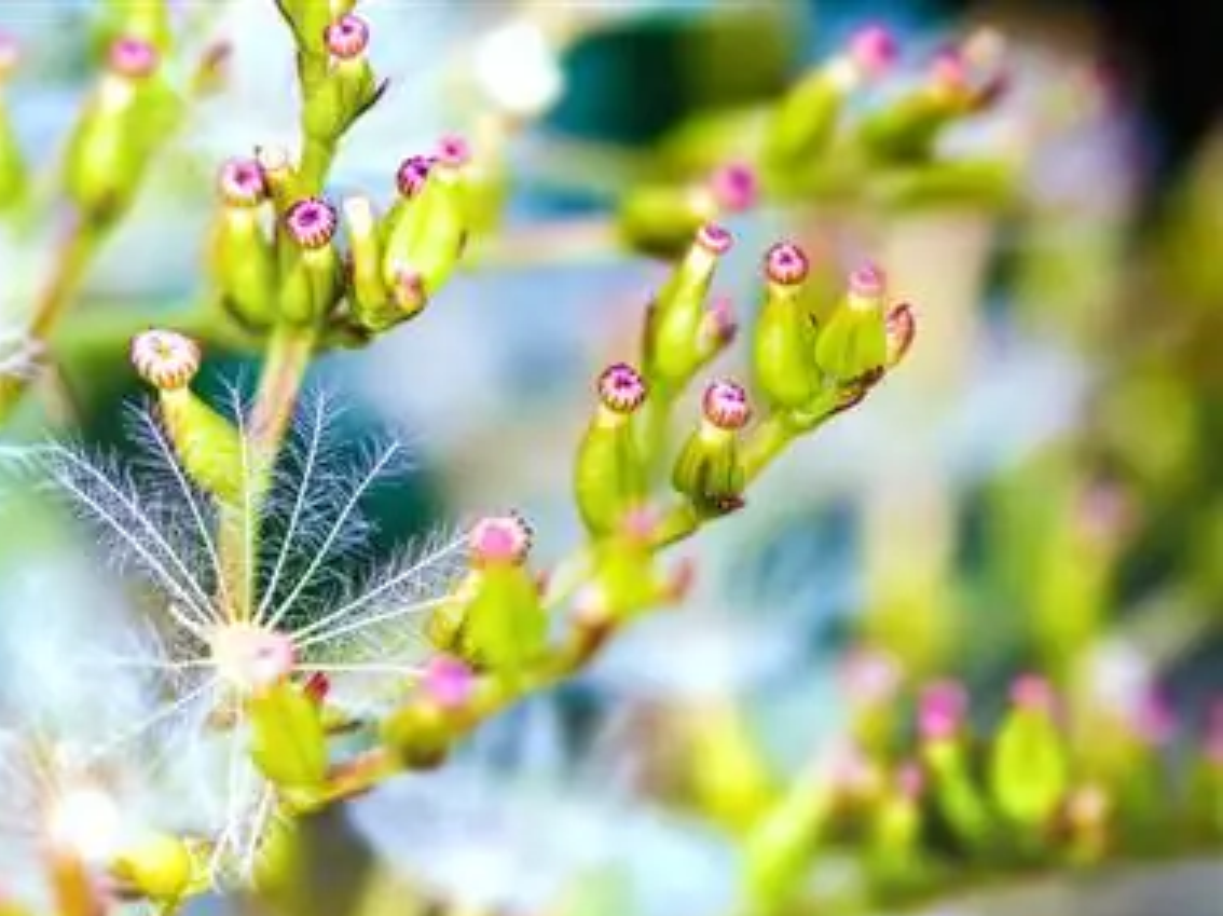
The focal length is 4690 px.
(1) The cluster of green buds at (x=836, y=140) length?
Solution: 11 mm
